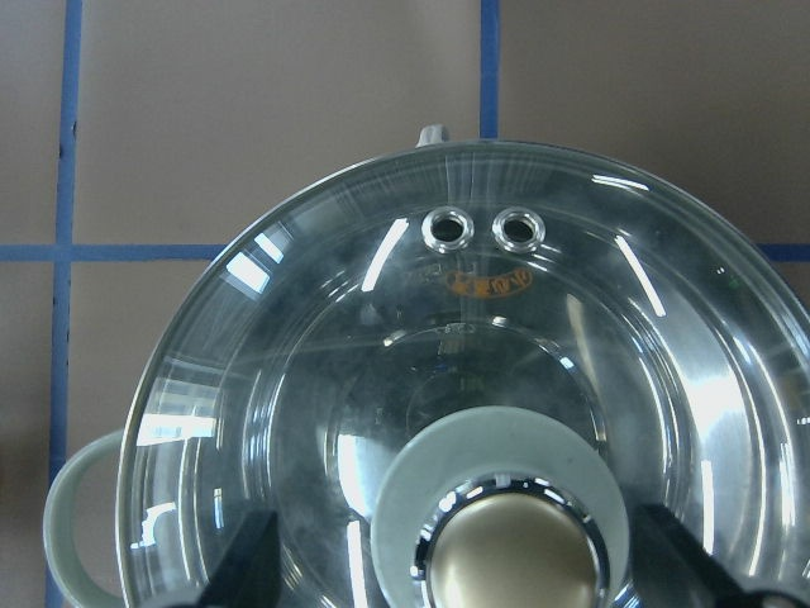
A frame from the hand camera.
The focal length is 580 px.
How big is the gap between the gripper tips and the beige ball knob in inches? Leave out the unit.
1.2

